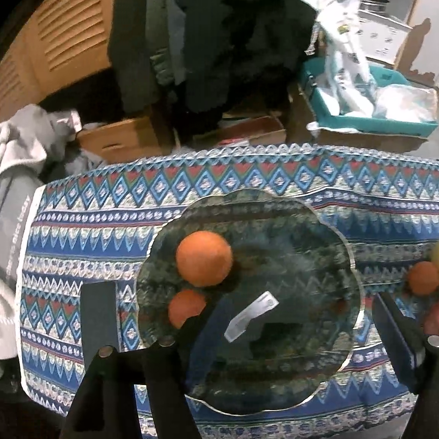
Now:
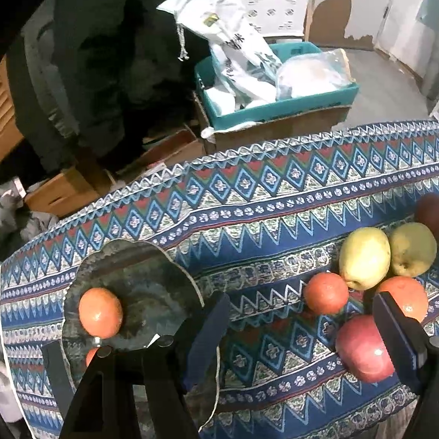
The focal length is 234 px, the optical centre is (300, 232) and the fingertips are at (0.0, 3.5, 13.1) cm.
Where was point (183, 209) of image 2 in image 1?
[315, 184]
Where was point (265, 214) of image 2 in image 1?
[380, 208]
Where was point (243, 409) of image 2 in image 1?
[346, 371]
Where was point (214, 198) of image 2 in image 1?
[345, 183]
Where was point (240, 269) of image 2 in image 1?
[364, 245]
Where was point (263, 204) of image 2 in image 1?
[378, 199]
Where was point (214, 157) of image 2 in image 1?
[340, 148]
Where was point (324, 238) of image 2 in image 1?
[417, 238]
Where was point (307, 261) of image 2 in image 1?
[407, 252]
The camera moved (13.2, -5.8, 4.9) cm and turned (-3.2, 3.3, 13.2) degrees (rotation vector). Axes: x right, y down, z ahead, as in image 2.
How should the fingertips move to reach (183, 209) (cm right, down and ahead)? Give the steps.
In image 1: (315, 184)
Lens distortion: too large to triangulate
Estimated depth ~ 26.7 cm
Right of the camera ~ -14.7 cm
Down from the camera ~ -2.8 cm
Offset = (right, down, depth) - fingertips = (-14.7, -2.8, 26.7) - (0.0, 3.5, 13.1) = (-14.7, -6.3, 13.6) cm
Would closing now pinch that exact spot? no
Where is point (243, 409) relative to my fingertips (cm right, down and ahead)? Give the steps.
In image 1: (346, 371)
Lens distortion: too large to triangulate
Estimated depth ~ 19.3 cm
Right of the camera ~ -6.1 cm
Down from the camera ~ 19.1 cm
Offset = (right, down, depth) - fingertips = (-6.1, 19.1, 19.3) - (0.0, 3.5, 13.1) = (-6.1, 15.6, 6.2) cm
Would closing now pinch that exact spot? no
